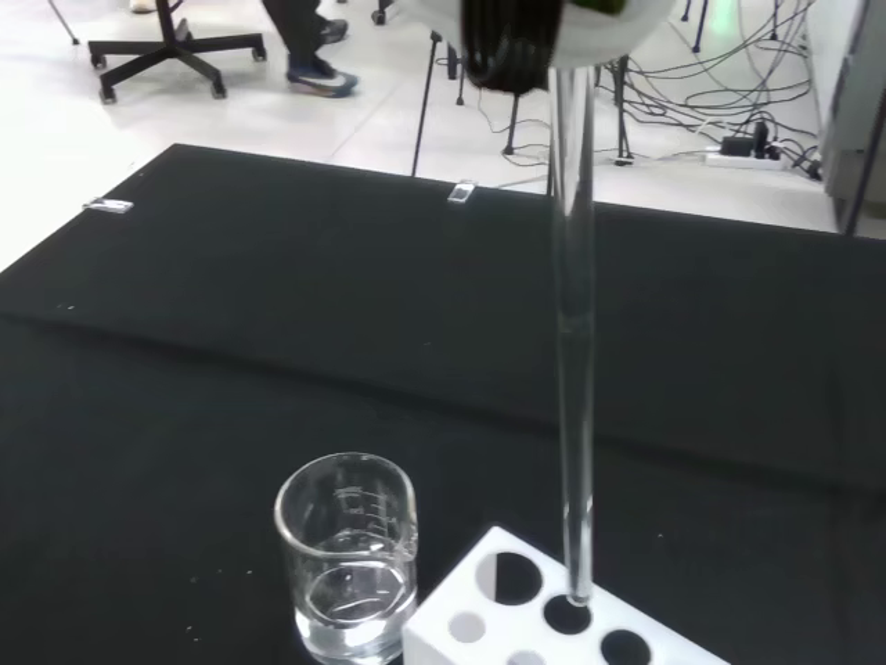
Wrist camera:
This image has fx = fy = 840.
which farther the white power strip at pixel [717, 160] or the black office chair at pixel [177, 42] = the black office chair
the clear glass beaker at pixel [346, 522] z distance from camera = 45.8 centimetres
